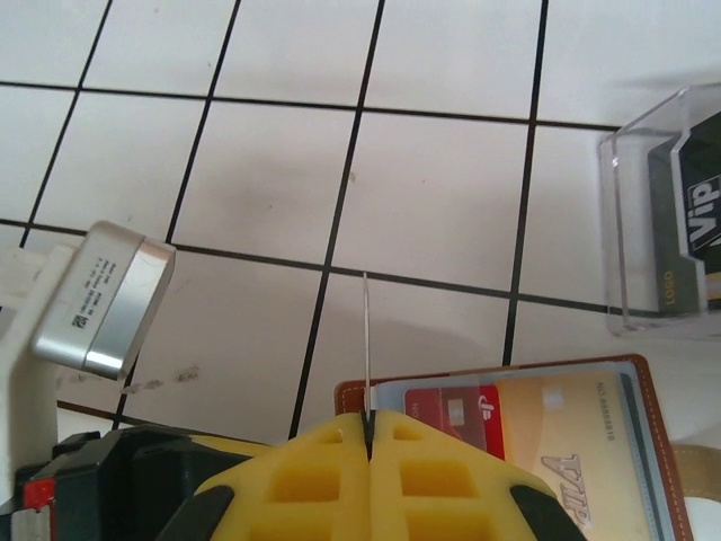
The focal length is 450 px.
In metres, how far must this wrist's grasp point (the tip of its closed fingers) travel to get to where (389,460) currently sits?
0.023

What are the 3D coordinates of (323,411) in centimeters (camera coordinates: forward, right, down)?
(22.7, -1.9, 7.0)

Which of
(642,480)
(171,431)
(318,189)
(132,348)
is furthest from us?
(318,189)

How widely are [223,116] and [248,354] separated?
150 millimetres

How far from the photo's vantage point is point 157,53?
0.300 meters

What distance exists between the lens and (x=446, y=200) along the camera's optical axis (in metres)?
0.244

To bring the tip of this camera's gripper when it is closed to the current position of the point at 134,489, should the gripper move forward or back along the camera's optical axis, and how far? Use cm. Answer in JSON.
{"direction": "forward", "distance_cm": 3.0}

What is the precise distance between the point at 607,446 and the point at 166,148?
0.960 ft

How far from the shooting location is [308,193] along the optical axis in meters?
0.258

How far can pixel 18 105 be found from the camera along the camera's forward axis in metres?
0.308

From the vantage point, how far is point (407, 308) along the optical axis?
0.234 meters

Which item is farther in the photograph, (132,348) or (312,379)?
(312,379)

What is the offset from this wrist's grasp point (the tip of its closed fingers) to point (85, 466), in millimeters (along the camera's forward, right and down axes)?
(12, -67, 11)

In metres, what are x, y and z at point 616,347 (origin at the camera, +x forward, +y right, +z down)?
(0.214, 0.124, 0.035)

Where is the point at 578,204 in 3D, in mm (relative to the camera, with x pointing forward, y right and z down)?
(233, 115, -37)

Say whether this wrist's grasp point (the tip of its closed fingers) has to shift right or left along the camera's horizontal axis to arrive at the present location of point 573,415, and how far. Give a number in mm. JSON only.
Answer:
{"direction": "right", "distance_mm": 94}

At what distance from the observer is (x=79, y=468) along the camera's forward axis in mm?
104

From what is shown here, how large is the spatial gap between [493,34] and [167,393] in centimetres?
28.0

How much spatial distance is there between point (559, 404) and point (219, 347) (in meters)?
0.174

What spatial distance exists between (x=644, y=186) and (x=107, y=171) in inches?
12.42

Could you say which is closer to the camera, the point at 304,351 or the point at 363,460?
the point at 363,460

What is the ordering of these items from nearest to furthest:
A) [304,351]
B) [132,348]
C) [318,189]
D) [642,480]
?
[132,348]
[642,480]
[304,351]
[318,189]

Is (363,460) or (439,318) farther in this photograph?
(439,318)

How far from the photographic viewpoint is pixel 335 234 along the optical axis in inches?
9.82

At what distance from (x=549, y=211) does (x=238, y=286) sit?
17.4 centimetres

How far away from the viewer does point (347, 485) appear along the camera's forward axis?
0.064 meters

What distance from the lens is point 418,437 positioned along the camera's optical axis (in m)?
0.078
